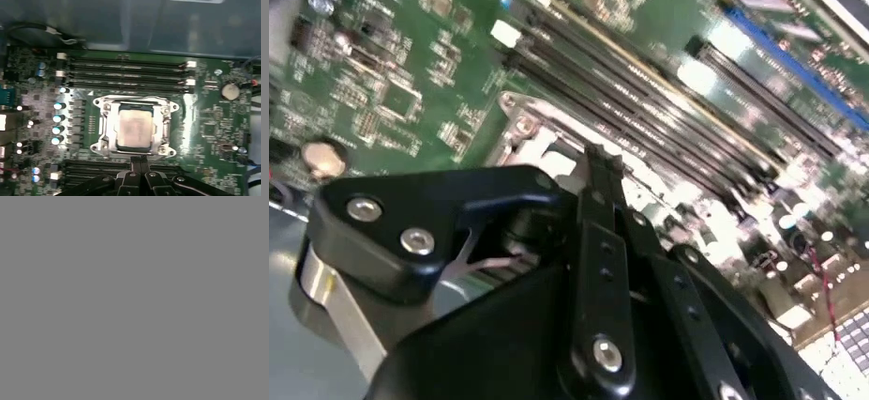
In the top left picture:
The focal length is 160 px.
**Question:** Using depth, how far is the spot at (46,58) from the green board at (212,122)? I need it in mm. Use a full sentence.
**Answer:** Measured point to point, the spot at (46,58) and the green board at (212,122) are 218 mm apart.

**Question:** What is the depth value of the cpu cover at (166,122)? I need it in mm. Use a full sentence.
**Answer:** The estimated depth of the cpu cover at (166,122) from the camera is 191 mm.

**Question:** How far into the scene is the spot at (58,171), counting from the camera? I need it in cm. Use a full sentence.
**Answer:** Seen from the camera, the spot at (58,171) lies at a depth of 18 cm.

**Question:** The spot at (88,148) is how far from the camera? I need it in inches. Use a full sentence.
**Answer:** In camera coordinates, the spot at (88,148) has a depth of 8 in.

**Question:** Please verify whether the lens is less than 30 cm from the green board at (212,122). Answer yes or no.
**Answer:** Yes

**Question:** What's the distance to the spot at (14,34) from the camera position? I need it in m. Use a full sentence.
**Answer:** In camera coordinates, the spot at (14,34) has a depth of 0.15 m.

